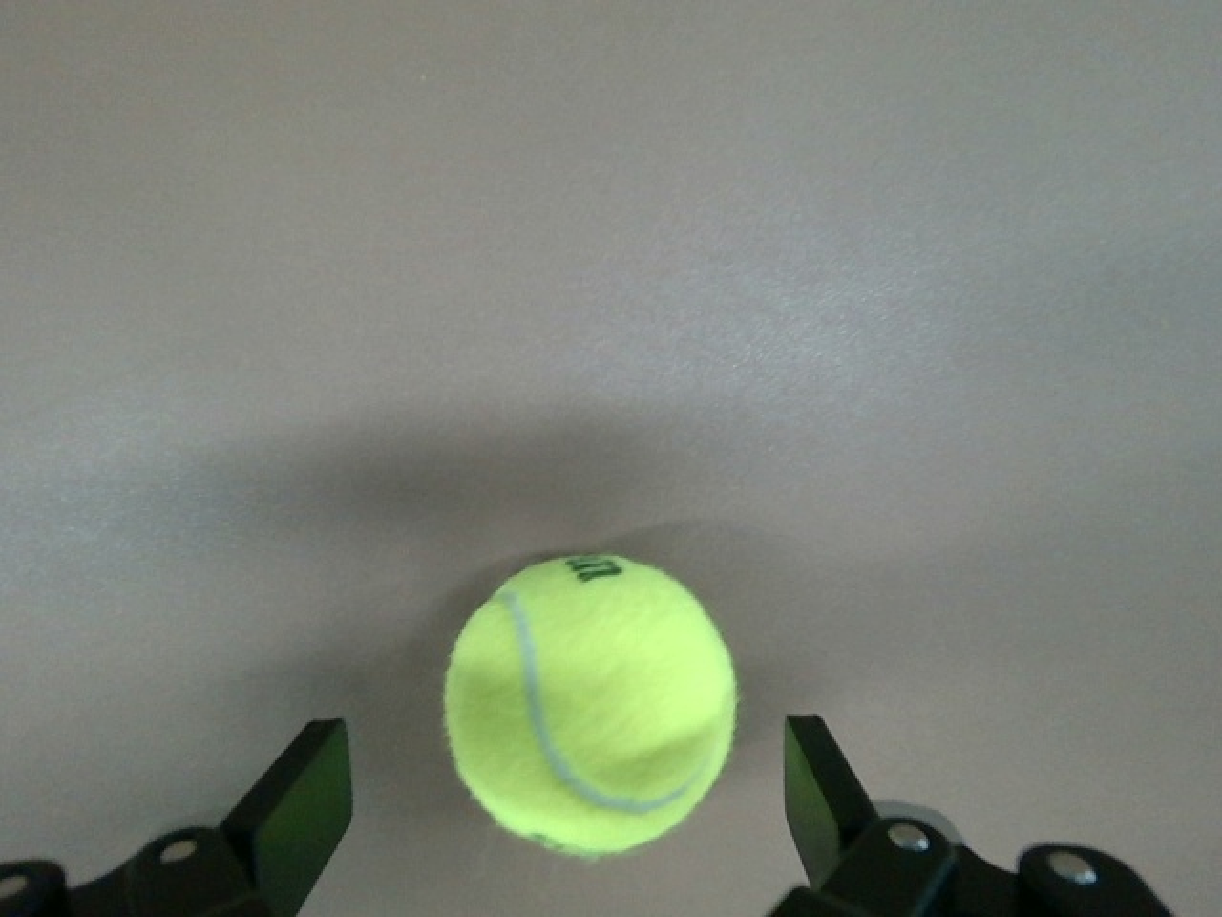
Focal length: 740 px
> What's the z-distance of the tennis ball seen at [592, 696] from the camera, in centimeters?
14.6
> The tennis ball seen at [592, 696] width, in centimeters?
6.2
